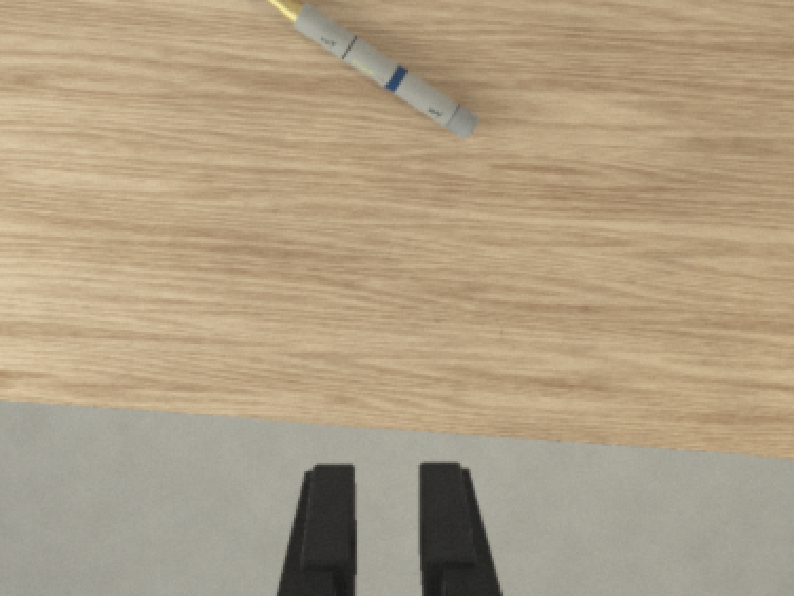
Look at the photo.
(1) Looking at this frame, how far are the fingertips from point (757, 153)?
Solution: It's 328 millimetres.
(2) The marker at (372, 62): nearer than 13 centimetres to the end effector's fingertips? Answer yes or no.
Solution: no
